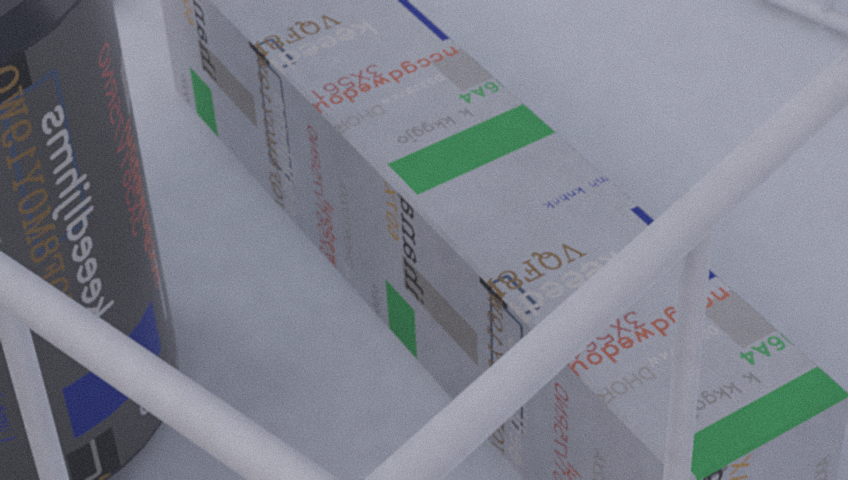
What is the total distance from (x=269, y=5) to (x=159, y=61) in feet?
0.230

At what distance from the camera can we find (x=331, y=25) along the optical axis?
39.0 cm

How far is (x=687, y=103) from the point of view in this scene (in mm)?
438

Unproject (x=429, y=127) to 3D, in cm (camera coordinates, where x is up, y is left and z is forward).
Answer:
(2.2, -0.1, 36.4)

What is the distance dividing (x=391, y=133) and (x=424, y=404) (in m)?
0.055

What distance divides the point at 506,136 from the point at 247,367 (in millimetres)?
73

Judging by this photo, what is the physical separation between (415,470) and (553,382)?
159 millimetres

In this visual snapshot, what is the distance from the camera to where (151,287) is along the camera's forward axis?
13.67 inches

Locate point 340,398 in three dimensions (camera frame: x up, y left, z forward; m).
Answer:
(-0.032, 0.017, 0.373)

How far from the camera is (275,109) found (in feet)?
1.285

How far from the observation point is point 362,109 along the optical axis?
0.369 m

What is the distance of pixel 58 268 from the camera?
31.6 centimetres

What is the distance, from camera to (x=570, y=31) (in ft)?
1.511

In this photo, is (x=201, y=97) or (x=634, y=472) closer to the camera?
(x=634, y=472)

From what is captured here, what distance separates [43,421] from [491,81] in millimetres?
187

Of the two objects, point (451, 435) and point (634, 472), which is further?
point (634, 472)

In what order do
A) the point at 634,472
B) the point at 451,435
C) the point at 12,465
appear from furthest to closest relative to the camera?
the point at 12,465 > the point at 634,472 > the point at 451,435

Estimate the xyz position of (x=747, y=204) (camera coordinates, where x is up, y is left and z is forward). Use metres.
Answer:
(0.008, -0.072, 0.411)

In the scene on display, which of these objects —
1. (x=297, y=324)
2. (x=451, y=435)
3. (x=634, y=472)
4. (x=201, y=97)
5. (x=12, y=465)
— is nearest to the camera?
(x=451, y=435)

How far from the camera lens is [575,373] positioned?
0.315 metres

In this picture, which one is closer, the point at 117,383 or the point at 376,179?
the point at 117,383

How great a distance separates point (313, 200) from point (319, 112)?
3.0cm

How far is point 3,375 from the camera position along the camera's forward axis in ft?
1.058
